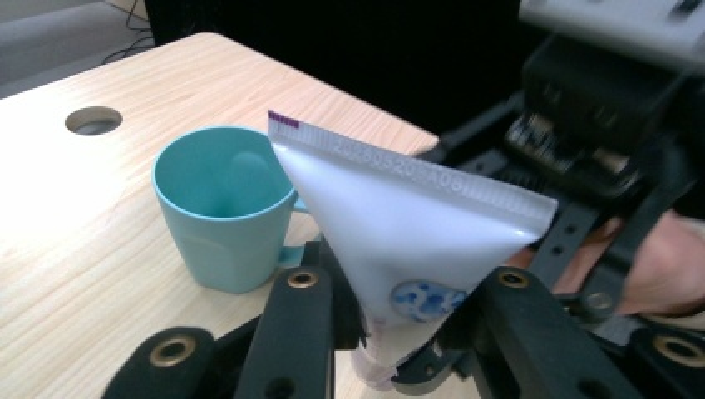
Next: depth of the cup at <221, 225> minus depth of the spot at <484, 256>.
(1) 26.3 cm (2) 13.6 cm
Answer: 2
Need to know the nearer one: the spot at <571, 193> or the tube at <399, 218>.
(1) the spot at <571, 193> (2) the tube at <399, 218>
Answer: 2
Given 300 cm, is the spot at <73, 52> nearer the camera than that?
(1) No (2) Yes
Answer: 2
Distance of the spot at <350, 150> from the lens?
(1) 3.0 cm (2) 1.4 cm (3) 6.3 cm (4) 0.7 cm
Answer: 3
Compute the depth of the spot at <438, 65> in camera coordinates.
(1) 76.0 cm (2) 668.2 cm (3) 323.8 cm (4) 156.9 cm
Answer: 1
